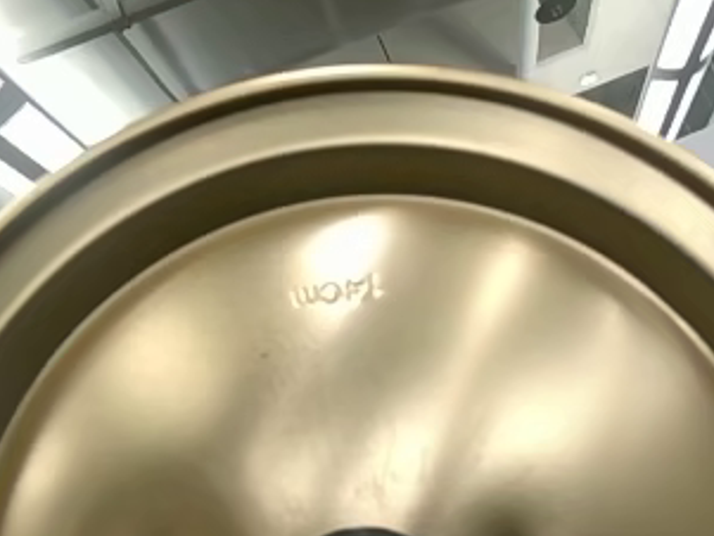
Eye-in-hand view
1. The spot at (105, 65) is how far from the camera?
approx. 8.3 feet
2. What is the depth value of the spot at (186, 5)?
approx. 7.9 feet
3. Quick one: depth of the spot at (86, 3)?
approx. 7.6 feet
